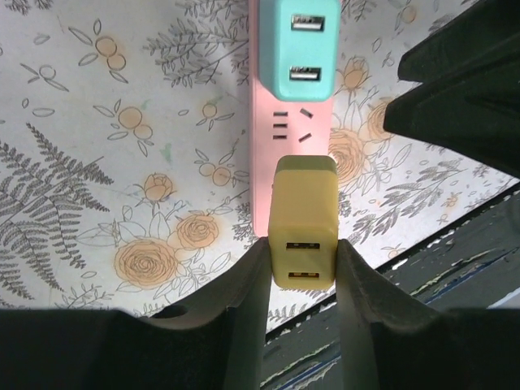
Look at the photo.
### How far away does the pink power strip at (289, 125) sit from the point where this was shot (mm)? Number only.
191

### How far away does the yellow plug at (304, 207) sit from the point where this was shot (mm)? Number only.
129

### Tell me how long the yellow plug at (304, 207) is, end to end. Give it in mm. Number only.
55

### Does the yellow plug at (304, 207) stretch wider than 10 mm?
yes

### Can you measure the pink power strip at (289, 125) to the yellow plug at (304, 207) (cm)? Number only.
8

